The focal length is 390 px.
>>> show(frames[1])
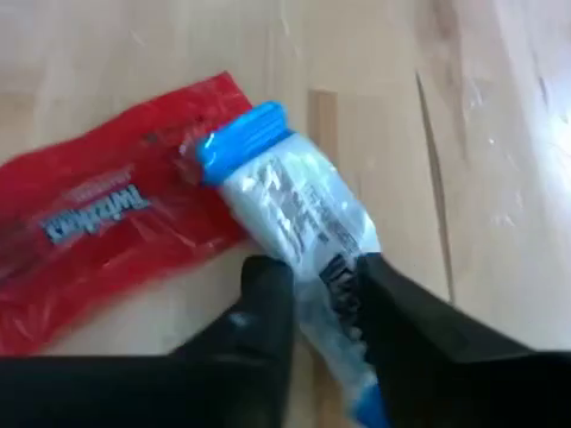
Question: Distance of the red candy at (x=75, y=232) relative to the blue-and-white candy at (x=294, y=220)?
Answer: 53 mm.

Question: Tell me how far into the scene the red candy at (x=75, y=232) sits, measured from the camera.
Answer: 95 mm.

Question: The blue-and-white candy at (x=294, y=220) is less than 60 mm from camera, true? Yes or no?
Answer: No.

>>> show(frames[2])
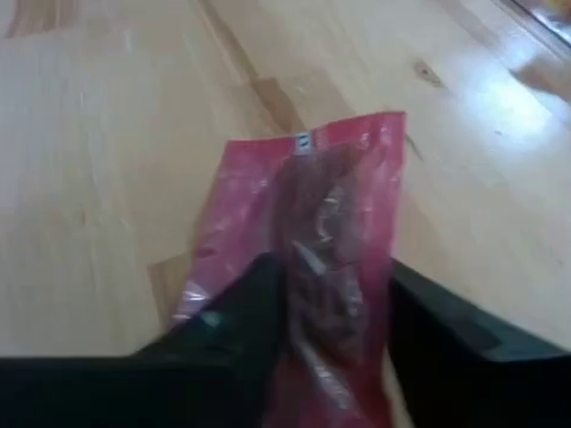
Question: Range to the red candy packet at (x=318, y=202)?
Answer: 109 mm.

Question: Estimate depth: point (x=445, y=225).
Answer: 109 mm.

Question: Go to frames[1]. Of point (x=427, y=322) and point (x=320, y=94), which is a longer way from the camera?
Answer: Point (x=320, y=94).

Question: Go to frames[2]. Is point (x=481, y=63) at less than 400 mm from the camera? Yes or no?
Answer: Yes.

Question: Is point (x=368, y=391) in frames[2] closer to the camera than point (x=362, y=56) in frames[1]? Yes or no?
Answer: Yes.

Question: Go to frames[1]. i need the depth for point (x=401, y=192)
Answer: 118 mm.

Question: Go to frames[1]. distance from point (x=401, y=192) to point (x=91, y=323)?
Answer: 92 mm.

